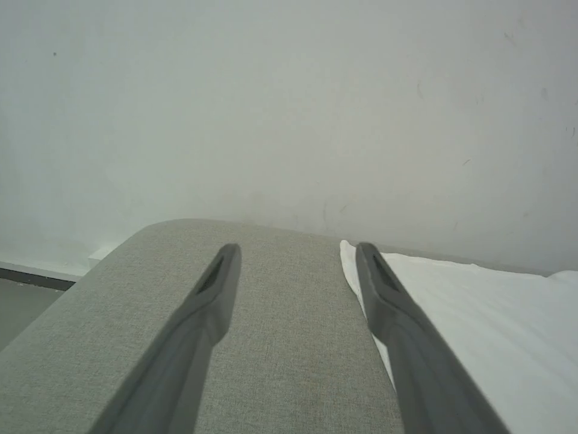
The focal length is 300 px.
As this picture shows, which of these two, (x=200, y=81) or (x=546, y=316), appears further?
(x=200, y=81)

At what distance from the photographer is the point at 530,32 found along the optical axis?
400 millimetres

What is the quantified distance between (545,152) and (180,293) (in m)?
0.62

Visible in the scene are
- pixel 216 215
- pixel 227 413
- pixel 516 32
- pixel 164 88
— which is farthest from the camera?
pixel 216 215

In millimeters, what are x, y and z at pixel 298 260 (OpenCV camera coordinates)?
(13, 56, 390)

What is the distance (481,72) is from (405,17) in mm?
150

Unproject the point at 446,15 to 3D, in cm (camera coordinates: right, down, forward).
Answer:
(23.3, -29.9, 41.0)

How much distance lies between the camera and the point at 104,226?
716 mm

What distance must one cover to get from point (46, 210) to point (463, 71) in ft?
3.01

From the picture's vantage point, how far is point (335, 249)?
16.48 inches

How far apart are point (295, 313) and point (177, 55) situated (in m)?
0.46

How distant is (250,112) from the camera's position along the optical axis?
1.741 ft

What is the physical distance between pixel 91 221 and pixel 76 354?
548 mm

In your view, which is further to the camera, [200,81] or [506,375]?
[200,81]

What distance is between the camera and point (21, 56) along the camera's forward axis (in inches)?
20.96

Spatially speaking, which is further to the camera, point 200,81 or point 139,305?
point 200,81

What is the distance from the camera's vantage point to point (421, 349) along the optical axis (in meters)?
0.06

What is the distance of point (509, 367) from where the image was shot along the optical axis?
24.5cm

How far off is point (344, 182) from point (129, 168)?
43.9 cm

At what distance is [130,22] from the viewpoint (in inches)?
18.88

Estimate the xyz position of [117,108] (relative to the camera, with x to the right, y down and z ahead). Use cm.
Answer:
(-32.1, -20.2, 56.3)

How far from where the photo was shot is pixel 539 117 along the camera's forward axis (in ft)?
1.50

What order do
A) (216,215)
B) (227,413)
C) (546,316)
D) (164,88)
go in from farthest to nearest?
1. (216,215)
2. (164,88)
3. (546,316)
4. (227,413)
